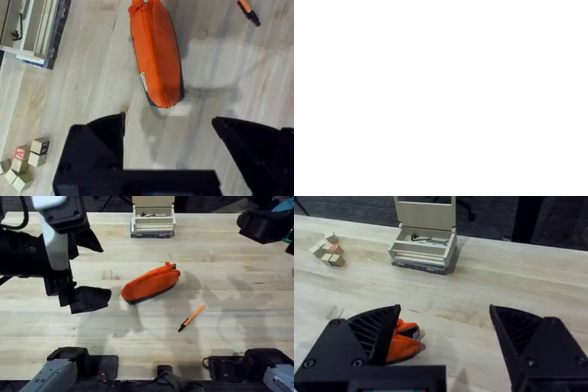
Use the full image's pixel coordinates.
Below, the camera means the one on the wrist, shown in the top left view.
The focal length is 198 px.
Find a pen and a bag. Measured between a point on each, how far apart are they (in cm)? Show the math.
Pen: at (250, 10), depth ≈ 38.4 cm
Bag: at (158, 54), depth ≈ 35.1 cm
Offset across the image ≈ 20.6 cm
Depth offset = 38.4 - 35.1 = 3.3 cm
Straight-line distance = √(offset across the image² + depth offset²) = √(20.6² + 3.3²) = 20.9 cm
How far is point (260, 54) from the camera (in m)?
0.383
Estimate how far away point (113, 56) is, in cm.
47.5
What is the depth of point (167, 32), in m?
0.379
